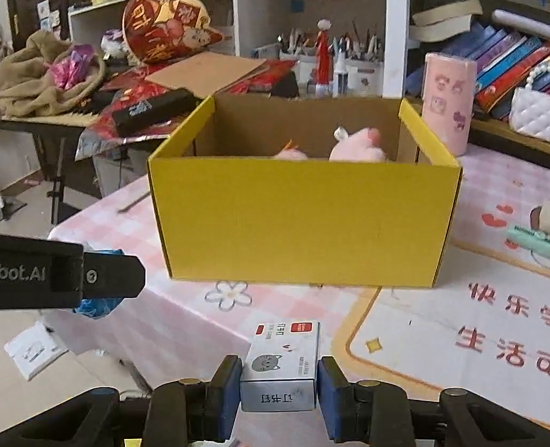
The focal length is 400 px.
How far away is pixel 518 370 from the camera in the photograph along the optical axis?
9.95 inches

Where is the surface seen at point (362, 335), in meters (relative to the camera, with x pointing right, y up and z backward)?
(0.068, -0.085, -0.294)

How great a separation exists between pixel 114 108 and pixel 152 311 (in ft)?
2.030

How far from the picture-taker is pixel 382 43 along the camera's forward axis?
90.6cm

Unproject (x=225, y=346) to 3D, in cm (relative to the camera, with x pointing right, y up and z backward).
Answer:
(-4.0, -9.8, -30.7)

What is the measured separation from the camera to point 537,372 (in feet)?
0.814

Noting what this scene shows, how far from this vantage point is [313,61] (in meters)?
0.939

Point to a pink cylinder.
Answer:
(449,103)

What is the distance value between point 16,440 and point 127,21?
109.2 centimetres

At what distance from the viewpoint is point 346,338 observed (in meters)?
0.293

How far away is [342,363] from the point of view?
0.891 feet

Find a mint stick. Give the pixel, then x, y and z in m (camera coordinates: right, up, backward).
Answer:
(534, 240), at (0.292, -0.010, -0.382)

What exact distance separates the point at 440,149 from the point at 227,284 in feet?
0.722

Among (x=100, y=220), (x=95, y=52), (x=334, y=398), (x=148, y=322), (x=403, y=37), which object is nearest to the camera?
(x=334, y=398)

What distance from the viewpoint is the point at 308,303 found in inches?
12.86

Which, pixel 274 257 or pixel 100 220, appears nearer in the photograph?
pixel 274 257

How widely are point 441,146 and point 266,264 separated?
7.14 inches

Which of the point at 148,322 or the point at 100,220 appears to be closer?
the point at 148,322

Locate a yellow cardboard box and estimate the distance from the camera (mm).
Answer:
(302, 232), 317 mm

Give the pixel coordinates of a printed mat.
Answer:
(532,370)

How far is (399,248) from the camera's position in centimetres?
31.7
